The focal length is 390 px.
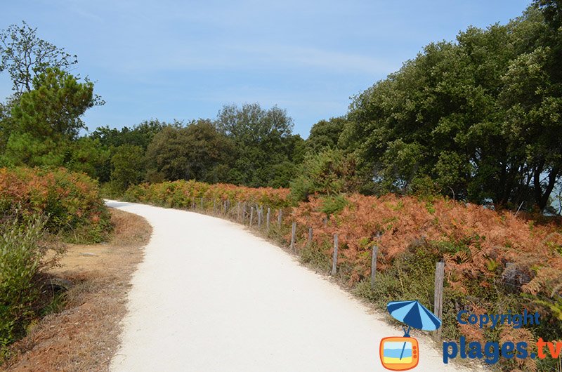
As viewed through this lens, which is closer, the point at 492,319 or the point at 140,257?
the point at 492,319

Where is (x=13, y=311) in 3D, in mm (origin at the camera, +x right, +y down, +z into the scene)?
(-3955, 1856, 5777)

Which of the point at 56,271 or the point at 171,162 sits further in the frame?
the point at 171,162

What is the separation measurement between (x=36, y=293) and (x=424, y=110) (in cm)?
1773

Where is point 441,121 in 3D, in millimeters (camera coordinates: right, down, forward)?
(7285, -2917, 17719)

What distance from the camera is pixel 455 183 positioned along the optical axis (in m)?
18.2

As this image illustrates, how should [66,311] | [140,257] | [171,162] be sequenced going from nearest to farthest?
1. [66,311]
2. [140,257]
3. [171,162]

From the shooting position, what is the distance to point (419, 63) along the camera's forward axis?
64.4 ft

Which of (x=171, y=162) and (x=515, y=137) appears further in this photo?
(x=171, y=162)

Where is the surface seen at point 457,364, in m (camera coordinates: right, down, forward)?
(2.23, 2.26, 4.93)

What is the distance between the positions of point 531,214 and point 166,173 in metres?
41.4

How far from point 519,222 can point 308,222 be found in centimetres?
635

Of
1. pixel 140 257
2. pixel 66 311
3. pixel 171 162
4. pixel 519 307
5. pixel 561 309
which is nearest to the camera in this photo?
pixel 561 309

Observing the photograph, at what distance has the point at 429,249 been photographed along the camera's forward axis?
271 inches

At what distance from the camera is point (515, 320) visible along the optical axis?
5.07 meters

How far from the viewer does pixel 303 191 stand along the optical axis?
16.9 metres

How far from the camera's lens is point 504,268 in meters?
5.56

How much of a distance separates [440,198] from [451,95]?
543 centimetres

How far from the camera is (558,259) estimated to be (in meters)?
4.95

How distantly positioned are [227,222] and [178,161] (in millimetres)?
25870

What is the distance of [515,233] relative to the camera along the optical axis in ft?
20.0

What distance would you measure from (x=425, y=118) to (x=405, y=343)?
18.5 meters

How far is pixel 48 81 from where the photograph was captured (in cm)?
2641
